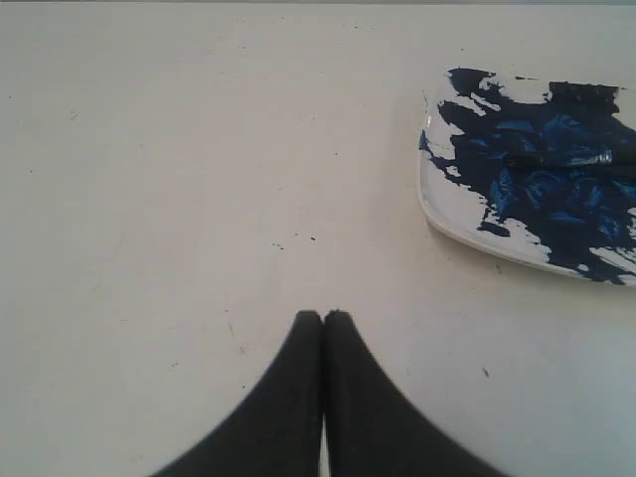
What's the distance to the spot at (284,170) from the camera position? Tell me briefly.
Its depth is about 37.6 centimeters.
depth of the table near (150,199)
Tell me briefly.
The depth is 35.0 centimeters.
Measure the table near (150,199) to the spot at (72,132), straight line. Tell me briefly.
Somewhere around 12.3 centimeters.
